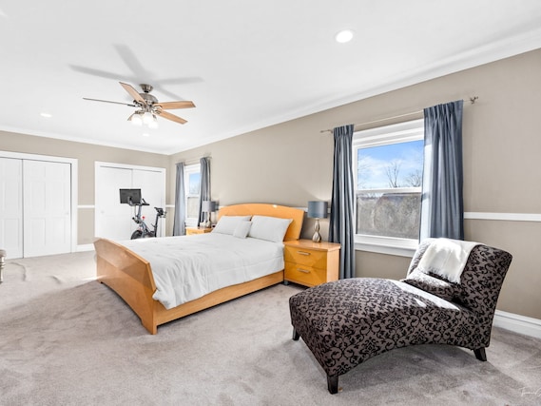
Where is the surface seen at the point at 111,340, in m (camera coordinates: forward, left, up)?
(2.18, 1.33, -1.15)

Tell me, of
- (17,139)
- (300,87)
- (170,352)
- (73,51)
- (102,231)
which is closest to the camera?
(170,352)

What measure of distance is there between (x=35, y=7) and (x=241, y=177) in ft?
11.7

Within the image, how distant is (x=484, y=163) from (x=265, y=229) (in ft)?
8.94

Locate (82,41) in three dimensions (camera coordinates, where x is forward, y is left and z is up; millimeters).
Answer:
(2377, 1723, 1478)

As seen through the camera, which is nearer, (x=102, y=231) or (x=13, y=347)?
(x=13, y=347)

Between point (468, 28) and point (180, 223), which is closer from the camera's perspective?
point (468, 28)

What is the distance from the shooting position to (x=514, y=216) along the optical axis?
2455mm

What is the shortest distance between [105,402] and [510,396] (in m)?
2.41

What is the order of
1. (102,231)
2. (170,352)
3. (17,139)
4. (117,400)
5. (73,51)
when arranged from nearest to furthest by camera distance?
(117,400), (170,352), (73,51), (17,139), (102,231)

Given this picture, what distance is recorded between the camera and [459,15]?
6.92 ft

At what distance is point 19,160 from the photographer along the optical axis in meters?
5.08

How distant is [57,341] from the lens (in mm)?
2142

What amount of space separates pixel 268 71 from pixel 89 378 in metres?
3.16

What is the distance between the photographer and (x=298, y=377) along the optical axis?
69.8 inches

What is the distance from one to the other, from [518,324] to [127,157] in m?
7.46

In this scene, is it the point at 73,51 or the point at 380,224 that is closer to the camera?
the point at 73,51

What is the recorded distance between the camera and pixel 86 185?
5901 mm

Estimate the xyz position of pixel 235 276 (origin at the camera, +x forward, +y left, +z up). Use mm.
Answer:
(2995, 404, -835)

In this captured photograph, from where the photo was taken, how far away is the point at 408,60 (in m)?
2.75

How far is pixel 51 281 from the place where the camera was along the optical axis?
3.65 meters

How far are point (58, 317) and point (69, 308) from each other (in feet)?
0.69

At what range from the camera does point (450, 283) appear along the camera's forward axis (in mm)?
2030
